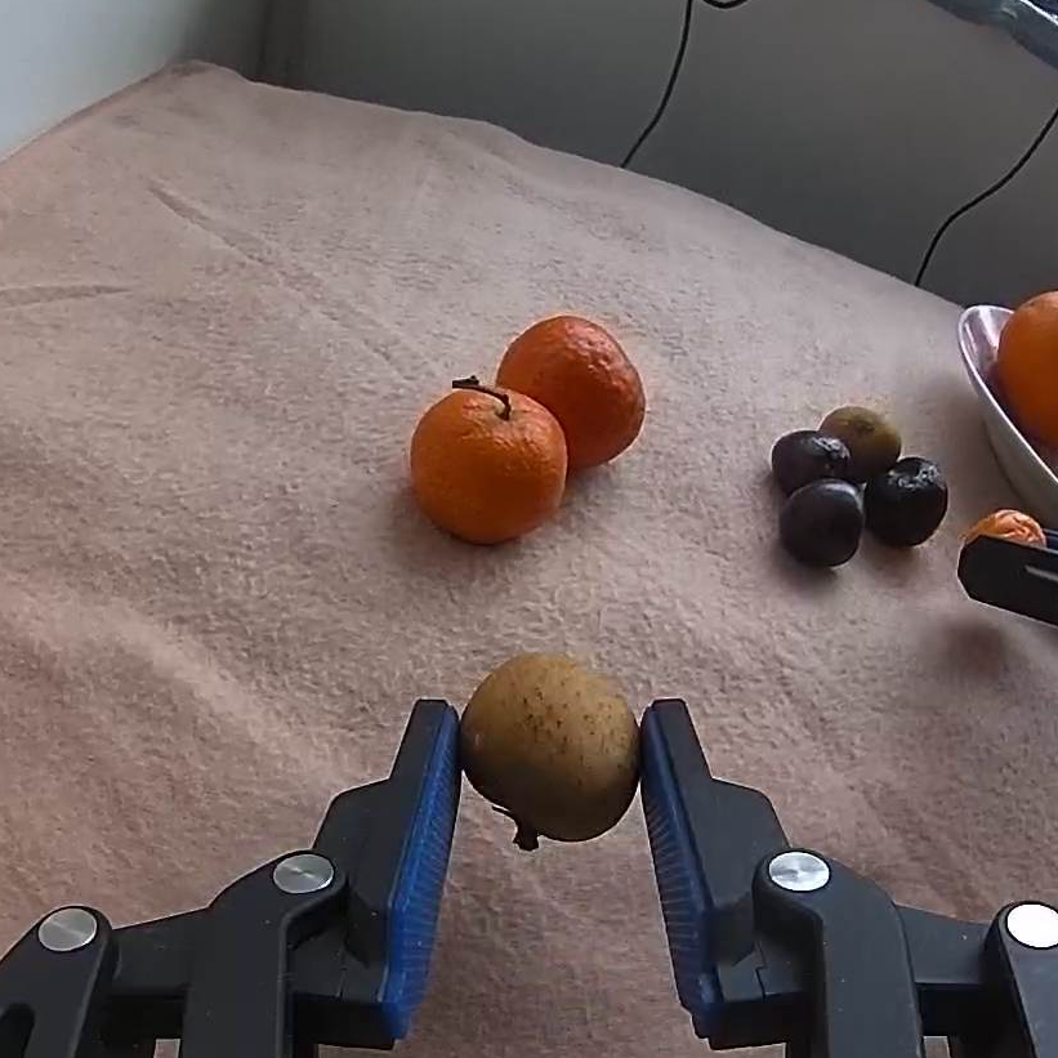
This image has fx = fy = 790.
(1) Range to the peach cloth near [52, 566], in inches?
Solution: 5.7in
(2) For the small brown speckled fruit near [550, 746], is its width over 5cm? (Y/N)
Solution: N
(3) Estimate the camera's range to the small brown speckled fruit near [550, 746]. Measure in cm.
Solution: 10.9cm
